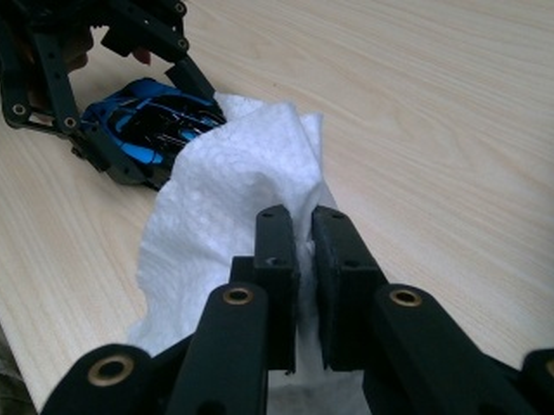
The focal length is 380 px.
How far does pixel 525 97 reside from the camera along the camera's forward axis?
9.72 inches

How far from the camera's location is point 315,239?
0.097 metres

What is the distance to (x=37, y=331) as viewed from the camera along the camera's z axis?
0.556ft

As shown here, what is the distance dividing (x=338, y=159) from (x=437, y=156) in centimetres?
5.6

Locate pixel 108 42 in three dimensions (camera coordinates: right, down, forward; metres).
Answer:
(-0.101, -0.099, 0.220)

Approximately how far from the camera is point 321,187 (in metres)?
0.111

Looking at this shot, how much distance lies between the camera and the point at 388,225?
0.192m

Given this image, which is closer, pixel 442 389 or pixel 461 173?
pixel 442 389

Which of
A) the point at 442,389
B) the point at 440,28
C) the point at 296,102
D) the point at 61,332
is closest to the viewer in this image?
the point at 442,389

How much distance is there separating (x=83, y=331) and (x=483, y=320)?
0.175 meters

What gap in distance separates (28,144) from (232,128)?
0.211 meters

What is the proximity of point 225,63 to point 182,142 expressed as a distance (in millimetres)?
126

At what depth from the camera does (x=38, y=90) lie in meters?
0.184

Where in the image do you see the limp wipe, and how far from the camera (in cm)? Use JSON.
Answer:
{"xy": [232, 189], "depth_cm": 10.8}

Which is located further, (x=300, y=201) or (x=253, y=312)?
(x=300, y=201)

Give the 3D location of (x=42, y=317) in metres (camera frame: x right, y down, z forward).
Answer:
(-0.112, 0.052, 0.173)

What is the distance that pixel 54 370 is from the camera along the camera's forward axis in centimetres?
15.7

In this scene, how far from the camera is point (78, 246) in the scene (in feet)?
0.651
